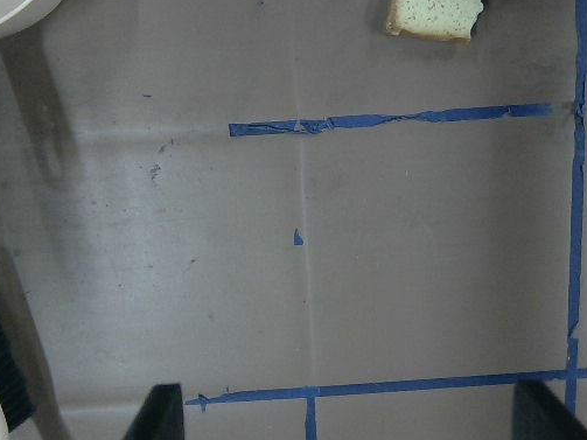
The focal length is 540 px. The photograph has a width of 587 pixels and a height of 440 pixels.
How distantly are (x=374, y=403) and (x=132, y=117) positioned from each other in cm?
32.9

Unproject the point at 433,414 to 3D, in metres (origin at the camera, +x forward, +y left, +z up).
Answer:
(0.502, -0.128, -0.178)

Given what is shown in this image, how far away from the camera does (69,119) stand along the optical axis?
0.449 m

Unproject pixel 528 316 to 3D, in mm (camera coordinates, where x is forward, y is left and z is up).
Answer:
(481, -208, -86)

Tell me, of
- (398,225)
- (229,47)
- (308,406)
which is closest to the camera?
(229,47)

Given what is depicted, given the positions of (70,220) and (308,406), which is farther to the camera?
(308,406)

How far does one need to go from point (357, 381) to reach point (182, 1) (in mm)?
358

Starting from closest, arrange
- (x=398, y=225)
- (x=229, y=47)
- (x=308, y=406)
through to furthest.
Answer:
1. (x=229, y=47)
2. (x=398, y=225)
3. (x=308, y=406)

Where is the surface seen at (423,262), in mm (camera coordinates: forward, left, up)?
(471, -112, -36)

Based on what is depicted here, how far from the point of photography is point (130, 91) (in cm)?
44.3

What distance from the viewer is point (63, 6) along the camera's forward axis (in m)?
0.430

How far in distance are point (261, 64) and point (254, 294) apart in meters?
0.196

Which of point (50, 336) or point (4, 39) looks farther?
point (50, 336)

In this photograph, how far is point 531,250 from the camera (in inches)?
18.41

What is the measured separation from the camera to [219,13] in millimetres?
429

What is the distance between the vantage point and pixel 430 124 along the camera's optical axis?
17.54 inches

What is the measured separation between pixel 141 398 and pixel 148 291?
10.3cm

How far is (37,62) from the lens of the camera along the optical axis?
43.9 cm

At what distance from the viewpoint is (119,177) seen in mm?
458

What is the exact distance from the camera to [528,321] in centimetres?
48.2

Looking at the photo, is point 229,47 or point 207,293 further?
point 207,293

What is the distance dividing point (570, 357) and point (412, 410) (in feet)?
0.490

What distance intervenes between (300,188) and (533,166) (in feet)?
0.648
